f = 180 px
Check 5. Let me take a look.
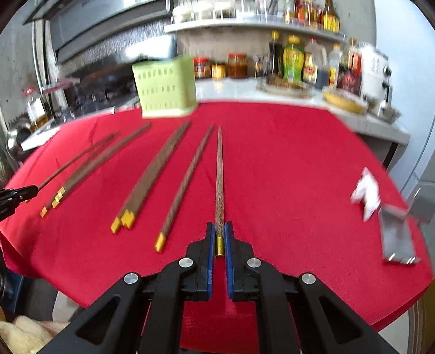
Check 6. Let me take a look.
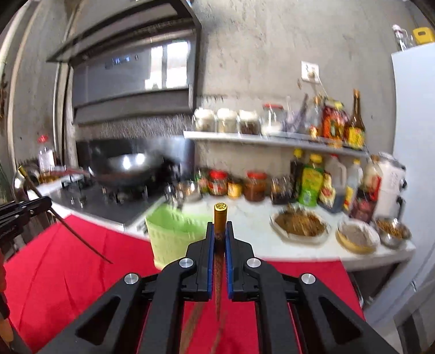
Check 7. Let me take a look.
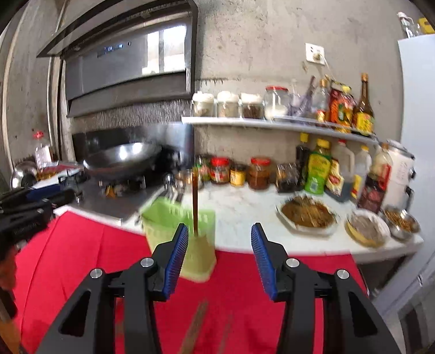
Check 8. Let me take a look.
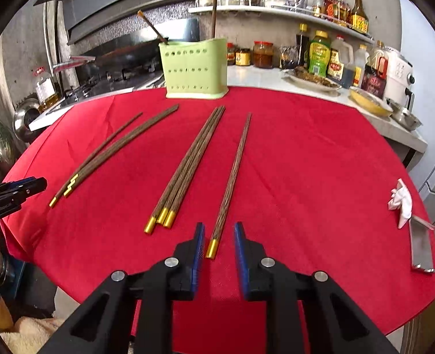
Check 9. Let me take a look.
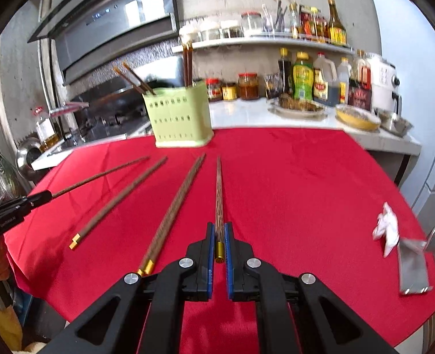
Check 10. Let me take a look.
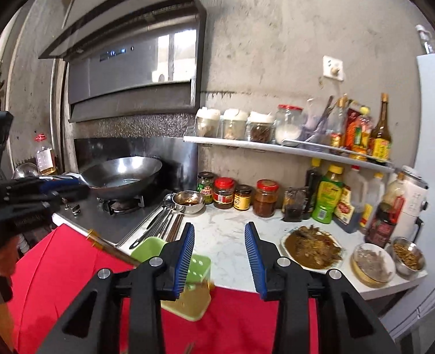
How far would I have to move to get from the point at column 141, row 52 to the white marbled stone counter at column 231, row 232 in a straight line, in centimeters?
82
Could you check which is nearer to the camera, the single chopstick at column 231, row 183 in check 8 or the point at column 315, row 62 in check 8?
single chopstick at column 231, row 183 in check 8
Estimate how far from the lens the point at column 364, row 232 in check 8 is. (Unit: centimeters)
13
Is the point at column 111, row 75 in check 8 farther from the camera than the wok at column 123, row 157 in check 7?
no
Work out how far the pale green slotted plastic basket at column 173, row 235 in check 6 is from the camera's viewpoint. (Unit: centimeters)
33
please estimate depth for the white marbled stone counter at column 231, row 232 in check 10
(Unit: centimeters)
58
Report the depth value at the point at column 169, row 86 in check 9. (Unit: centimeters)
82
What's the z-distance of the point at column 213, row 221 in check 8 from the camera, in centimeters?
15
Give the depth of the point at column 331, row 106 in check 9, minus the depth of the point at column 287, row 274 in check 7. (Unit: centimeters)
57
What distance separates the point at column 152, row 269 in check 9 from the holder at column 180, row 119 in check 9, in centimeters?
31
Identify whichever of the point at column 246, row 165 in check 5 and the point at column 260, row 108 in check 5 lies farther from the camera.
point at column 260, row 108 in check 5
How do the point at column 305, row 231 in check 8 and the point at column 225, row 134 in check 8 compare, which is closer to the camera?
point at column 305, row 231 in check 8
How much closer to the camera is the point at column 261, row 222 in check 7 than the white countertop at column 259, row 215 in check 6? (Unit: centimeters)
14
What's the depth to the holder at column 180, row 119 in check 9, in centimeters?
37
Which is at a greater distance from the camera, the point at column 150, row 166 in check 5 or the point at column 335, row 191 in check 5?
point at column 150, row 166 in check 5
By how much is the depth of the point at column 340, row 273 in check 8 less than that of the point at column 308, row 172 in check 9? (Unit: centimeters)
16
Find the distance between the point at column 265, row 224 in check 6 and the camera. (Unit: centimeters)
61
